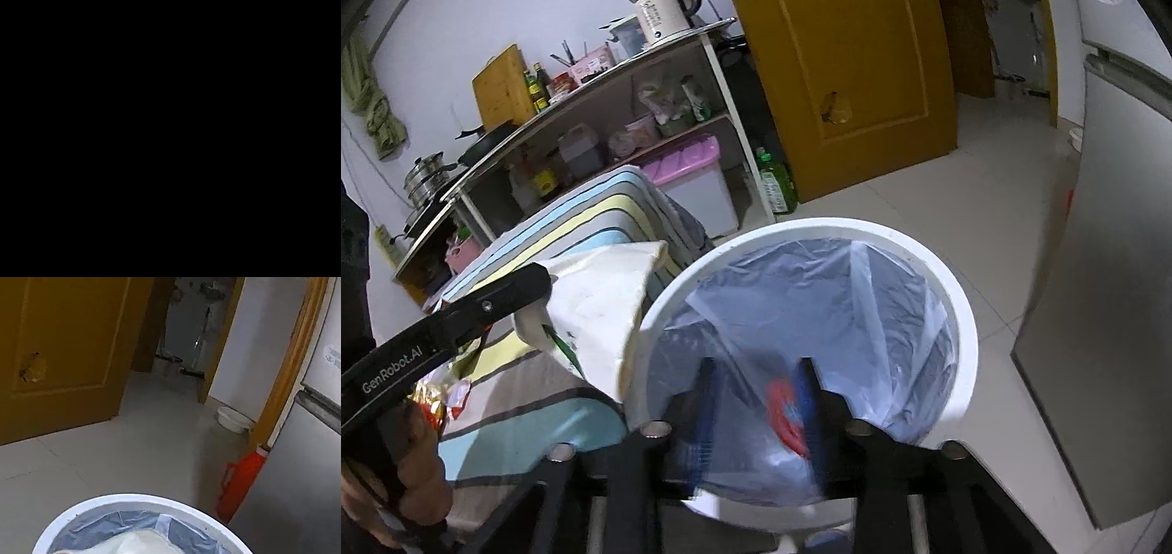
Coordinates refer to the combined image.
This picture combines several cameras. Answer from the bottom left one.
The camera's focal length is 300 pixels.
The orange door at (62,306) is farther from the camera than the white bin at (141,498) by 739 millimeters.
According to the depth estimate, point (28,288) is 906 millimeters from the camera.
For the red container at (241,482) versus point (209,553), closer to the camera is point (209,553).
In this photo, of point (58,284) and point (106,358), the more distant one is point (106,358).
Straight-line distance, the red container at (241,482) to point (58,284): 974 millimeters.
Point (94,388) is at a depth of 1420 millimeters.
